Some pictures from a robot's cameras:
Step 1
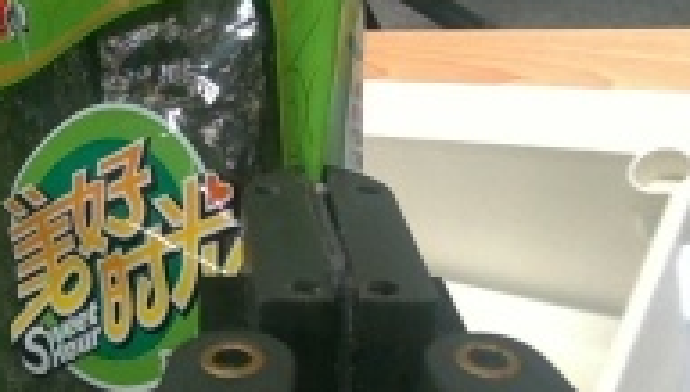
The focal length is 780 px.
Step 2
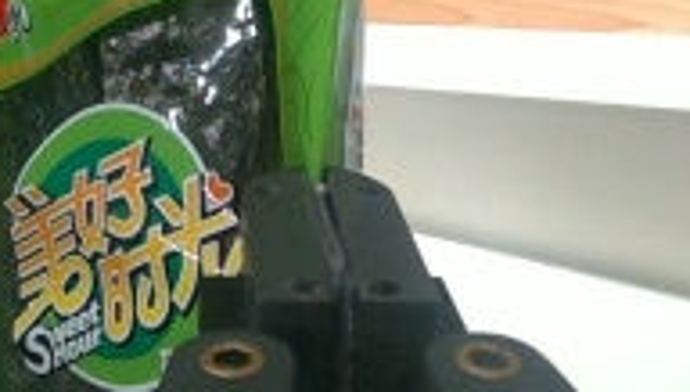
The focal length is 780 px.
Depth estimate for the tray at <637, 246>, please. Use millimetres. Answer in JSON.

{"value_mm": 267}

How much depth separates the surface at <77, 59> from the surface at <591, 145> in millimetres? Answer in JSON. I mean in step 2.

{"value_mm": 96}

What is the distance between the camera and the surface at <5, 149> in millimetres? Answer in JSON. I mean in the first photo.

{"value_mm": 156}

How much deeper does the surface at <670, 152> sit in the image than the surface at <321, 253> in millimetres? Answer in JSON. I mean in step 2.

{"value_mm": 141}

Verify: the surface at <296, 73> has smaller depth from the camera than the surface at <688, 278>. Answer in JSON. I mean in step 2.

{"value": true}

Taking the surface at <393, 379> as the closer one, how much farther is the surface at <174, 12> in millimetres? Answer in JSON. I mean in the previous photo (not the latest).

{"value_mm": 50}

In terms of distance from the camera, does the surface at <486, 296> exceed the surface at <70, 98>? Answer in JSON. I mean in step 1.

{"value": true}

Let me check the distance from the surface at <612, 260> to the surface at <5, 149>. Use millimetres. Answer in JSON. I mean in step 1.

{"value_mm": 208}

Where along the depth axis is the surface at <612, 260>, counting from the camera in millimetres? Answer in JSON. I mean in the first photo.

{"value_mm": 283}

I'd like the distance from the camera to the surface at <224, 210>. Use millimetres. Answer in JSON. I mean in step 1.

{"value_mm": 127}

